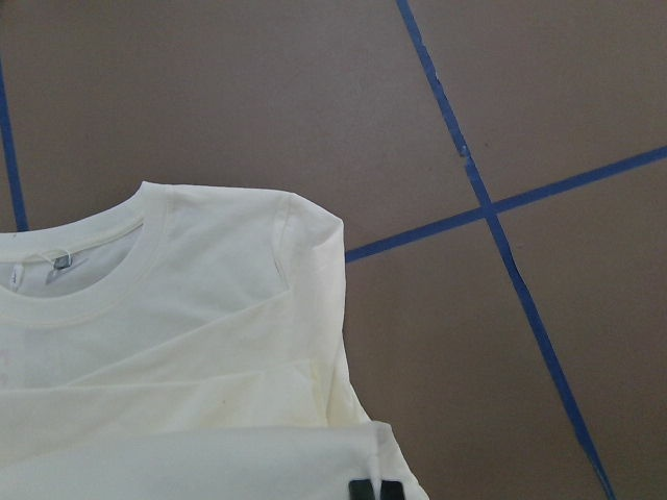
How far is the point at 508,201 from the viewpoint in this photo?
414 mm

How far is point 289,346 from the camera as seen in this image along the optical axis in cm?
39.3

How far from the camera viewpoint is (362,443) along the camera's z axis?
0.206 metres

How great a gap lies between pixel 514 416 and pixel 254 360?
207mm

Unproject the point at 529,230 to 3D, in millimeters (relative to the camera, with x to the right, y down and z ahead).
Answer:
(164, -15, 406)

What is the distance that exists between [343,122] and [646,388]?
0.330 meters

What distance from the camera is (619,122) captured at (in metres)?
0.425

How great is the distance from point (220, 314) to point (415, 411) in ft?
0.577

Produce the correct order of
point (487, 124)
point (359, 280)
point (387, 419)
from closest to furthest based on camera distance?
point (387, 419) < point (359, 280) < point (487, 124)

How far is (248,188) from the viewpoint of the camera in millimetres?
431

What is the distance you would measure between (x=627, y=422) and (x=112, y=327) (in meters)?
0.417

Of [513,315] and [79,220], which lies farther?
[79,220]

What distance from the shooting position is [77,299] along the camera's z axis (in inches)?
16.26

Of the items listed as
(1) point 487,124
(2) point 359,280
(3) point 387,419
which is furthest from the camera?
(1) point 487,124

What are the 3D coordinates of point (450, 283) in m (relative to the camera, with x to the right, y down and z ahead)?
(0.096, 0.029, 0.399)

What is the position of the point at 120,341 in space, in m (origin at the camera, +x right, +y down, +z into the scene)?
(-0.178, 0.077, 0.400)

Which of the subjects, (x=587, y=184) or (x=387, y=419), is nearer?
(x=387, y=419)

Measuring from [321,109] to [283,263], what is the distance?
0.484 feet

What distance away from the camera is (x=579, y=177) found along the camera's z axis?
0.415 meters

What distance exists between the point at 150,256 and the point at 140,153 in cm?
10.0

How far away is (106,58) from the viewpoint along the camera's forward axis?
0.471m

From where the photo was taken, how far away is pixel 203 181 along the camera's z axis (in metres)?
0.435
